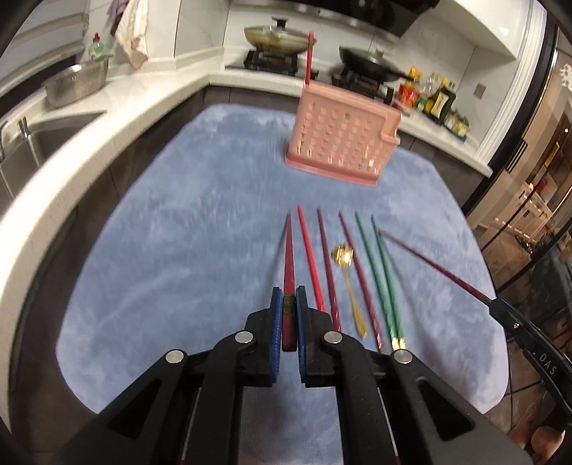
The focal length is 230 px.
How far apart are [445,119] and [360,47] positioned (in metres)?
0.63

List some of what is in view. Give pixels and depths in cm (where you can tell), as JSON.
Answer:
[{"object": "steel bowl", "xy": [76, 85]}, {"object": "pink perforated utensil holder", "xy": [342, 142], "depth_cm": 34.3}, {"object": "blue mat", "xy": [177, 253], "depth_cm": 24.0}, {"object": "dark red chopstick", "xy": [288, 260]}, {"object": "gold spoon", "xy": [347, 279], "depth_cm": 26.7}, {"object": "white counter", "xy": [85, 142]}]

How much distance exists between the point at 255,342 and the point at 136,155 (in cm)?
46.0

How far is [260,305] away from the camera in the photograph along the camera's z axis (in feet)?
0.74

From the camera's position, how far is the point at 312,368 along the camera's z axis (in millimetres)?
67

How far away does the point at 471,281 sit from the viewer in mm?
308

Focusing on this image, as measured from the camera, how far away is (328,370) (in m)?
0.07

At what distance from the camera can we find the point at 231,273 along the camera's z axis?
0.24 metres

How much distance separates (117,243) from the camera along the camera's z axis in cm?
22.7

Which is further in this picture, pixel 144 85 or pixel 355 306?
pixel 144 85

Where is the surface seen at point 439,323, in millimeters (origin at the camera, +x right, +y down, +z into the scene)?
(213, 127, 245)

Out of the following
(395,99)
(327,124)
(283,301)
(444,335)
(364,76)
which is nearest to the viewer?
(283,301)

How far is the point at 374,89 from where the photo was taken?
82.6 cm

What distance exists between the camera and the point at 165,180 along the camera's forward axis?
30.8 cm

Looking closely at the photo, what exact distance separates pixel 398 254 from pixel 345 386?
29.8 cm

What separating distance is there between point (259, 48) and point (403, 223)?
891 millimetres

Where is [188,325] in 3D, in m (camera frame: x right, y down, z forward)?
(-0.096, 0.091, 0.195)

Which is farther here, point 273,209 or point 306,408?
point 273,209
